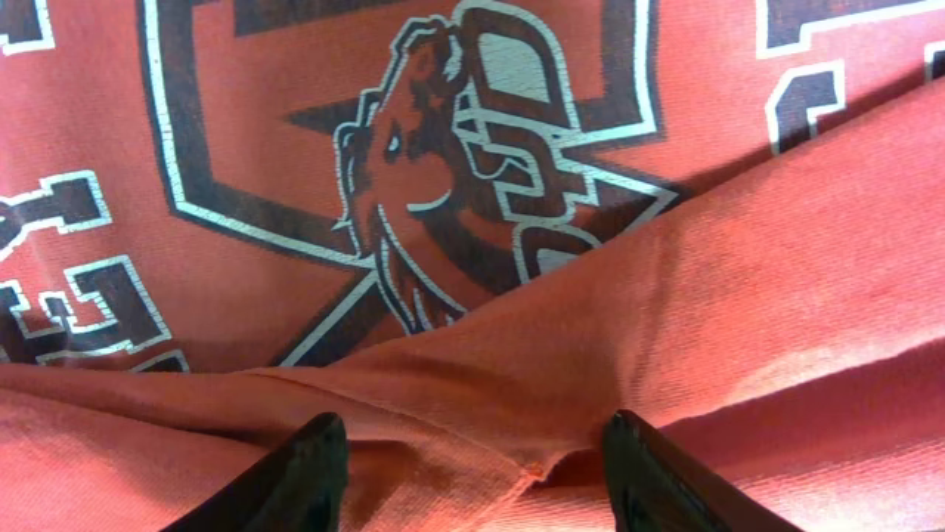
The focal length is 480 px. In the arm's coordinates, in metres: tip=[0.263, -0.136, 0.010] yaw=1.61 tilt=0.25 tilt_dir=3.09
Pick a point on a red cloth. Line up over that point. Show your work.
Red cloth: pixel (739, 266)
Going straight down, the gripper lands at: (471, 425)
Error right in the picture ~ 0.052 m
Error up in the picture ~ 0.033 m
Picture right, in the arm's axes = (cos(yaw), sin(yaw)) = (cos(1.61), sin(1.61)) = (-0.039, 0.999)
Picture up, in the arm's axes = (-sin(yaw), cos(yaw)) = (-0.999, -0.039)
Move = error right * picture right + error up * picture up = 0.052 * (-0.039, 0.999) + 0.033 * (-0.999, -0.039) = (-0.035, 0.051) m
Target = tip + move = (0.263, -0.136) + (-0.035, 0.051) = (0.228, -0.085) m
Distance to move = sqrt((-0.035)**2 + 0.051**2) = 0.062 m
Lined up before the move (within 0.02 m)? 0.062 >= 0.02, so no
